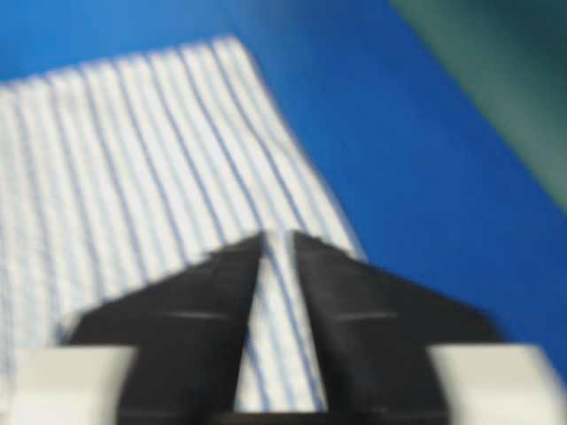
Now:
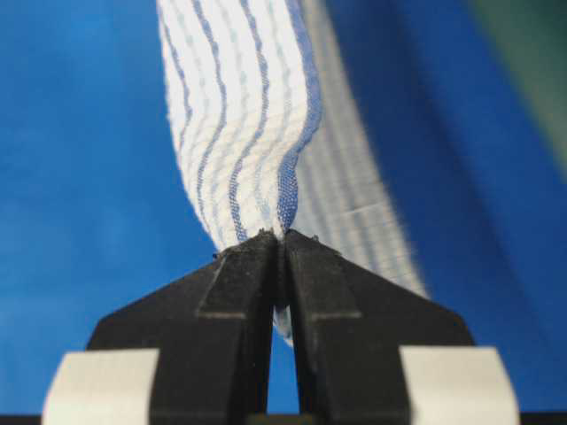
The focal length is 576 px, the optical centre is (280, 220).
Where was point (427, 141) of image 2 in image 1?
[387, 172]
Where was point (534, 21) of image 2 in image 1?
[479, 54]
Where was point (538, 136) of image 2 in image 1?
[501, 157]
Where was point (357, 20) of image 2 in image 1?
[304, 72]
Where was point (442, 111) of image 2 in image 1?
[399, 143]
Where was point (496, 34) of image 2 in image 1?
[443, 70]
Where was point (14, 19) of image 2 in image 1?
out of view
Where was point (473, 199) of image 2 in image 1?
[444, 223]
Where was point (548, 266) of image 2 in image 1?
[537, 282]
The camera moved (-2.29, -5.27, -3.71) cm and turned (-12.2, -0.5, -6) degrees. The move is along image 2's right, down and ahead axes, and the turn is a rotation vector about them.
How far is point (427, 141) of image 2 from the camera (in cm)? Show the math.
Same point in image 1: (387, 172)
Lens distortion: small
Corrected for the turn = (387, 172) rotated by (12.2, 0.5, 6) degrees = (408, 57)
Disparity in y = 57 − 141 = -84 px
Pixels from centre = 57 − 220 = -163 px
Depth = (focal length × move down − pixels from centre × move ahead) ÷ disparity = (576 × (-5.27) − (-163) × (-3.71)) ÷ (-84) = (-3035.52 − 604.73) ÷ (-84) = -3640.25 ÷ (-84) = 43.3 cm
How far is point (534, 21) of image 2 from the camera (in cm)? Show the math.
Same point in image 1: (479, 54)
Lens distortion: small
Corrected for the turn = (479, 54) rotated by (12.2, 0.5, 6) degrees = (527, -65)
Disparity in y = -65 − 21 = -86 px
Pixels from centre = -65 − 220 = -285 px
Depth = (focal length × move down − pixels from centre × move ahead) ÷ disparity = (576 × (-5.27) − (-285) × (-3.71)) ÷ (-86) = (-3035.52 − 1057.35) ÷ (-86) = -4092.87 ÷ (-86) = 47.6 cm
